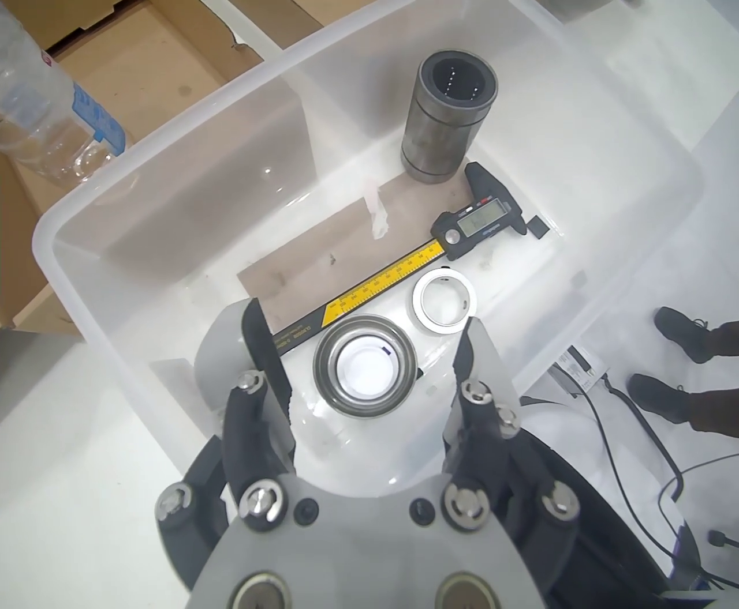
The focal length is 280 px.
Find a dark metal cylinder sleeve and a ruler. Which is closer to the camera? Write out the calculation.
Dark metal cylinder sleeve: pixel (455, 89), depth ≈ 17.4 cm
Ruler: pixel (394, 273), depth ≈ 20.9 cm
Comparison: 17.4 < 20.9
Closer: dark metal cylinder sleeve
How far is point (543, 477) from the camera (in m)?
0.072
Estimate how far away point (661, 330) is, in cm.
95.1
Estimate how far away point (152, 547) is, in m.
0.182
